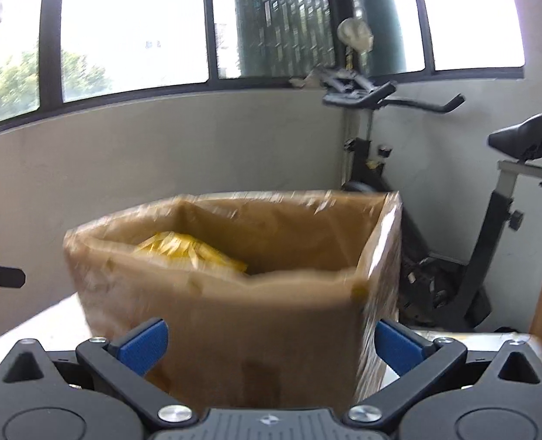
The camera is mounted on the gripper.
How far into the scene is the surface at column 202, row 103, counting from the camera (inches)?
Around 51.1in.
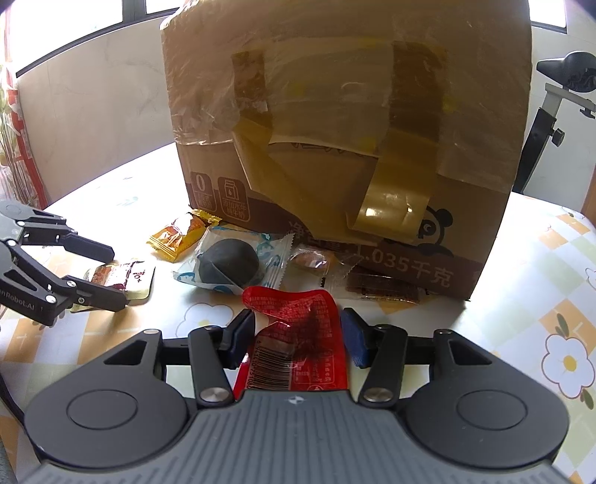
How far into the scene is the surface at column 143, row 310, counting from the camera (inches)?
Around 7.3in.
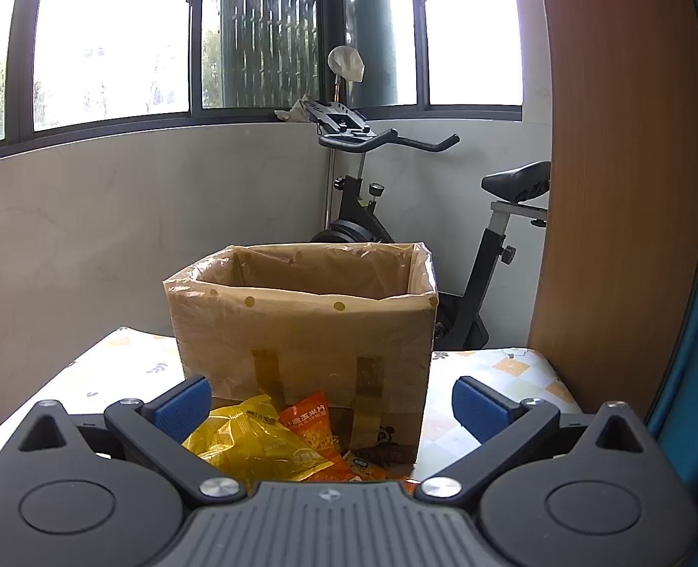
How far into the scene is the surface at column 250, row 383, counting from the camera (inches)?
Around 16.3in.
